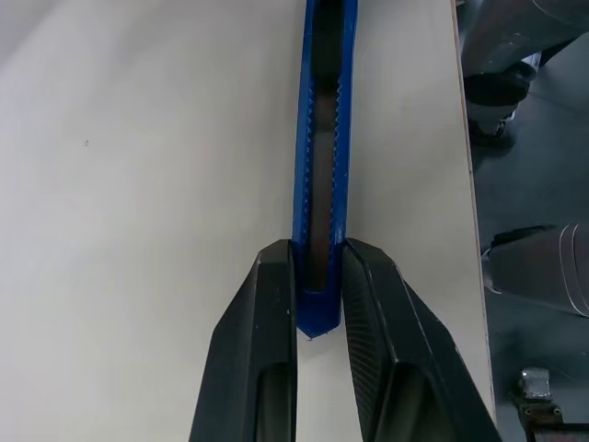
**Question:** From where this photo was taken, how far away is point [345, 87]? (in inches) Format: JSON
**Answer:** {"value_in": 4.1}

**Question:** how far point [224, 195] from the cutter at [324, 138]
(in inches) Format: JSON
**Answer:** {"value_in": 1.7}

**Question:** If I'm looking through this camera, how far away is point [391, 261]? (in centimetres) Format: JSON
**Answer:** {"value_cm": 7.8}

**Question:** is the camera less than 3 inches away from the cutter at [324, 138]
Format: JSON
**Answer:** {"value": false}

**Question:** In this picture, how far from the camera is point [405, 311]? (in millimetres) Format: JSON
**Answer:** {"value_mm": 66}

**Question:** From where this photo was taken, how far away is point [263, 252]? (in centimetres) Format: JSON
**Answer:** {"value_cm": 8.2}

